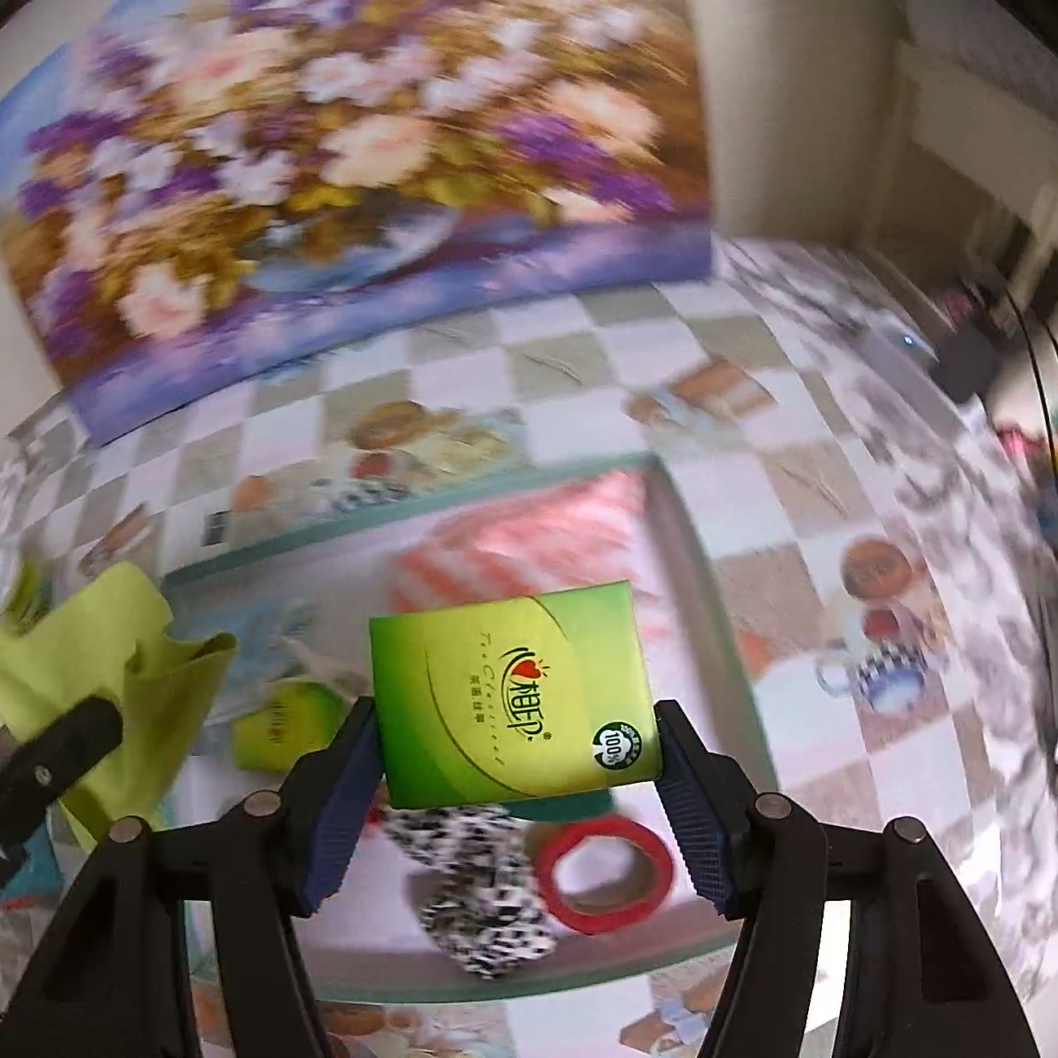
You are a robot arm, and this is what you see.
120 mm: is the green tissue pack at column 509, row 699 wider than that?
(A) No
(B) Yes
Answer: A
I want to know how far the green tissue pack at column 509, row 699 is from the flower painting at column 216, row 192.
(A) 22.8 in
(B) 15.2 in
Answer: B
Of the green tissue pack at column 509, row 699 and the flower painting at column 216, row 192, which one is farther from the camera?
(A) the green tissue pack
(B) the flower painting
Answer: B
